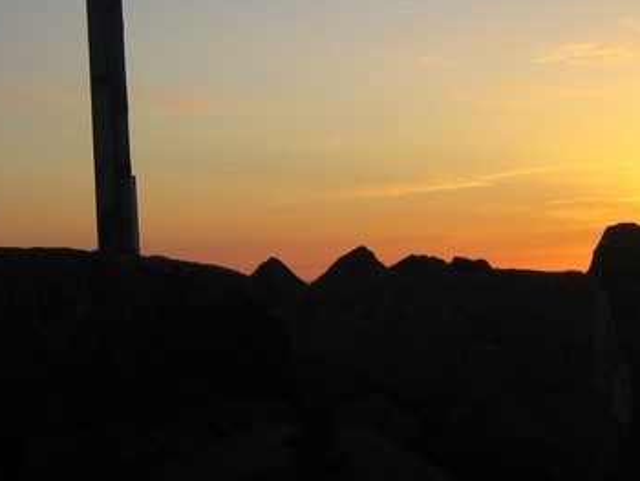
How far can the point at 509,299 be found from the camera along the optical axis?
12.3 metres

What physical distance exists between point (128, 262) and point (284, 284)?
4.04 m

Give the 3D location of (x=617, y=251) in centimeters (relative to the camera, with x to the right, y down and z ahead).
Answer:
(371, 14, 1726)

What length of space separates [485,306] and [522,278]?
46 centimetres

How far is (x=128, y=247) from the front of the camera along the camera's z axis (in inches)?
549

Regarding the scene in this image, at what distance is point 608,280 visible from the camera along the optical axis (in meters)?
17.0

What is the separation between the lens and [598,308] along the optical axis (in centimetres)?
1231

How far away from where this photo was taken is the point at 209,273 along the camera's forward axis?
1234 cm

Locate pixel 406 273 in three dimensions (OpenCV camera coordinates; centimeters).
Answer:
(85, 32, 1361)

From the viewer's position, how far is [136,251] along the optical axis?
14.0 meters

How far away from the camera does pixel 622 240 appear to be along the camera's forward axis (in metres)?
17.3

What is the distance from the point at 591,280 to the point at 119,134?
4.98 meters

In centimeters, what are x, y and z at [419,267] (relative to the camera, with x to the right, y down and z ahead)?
(100, 28, 1398)

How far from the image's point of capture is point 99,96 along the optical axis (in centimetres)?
1407

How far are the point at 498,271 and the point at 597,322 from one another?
1.08 m

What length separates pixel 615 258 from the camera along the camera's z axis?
17.2m
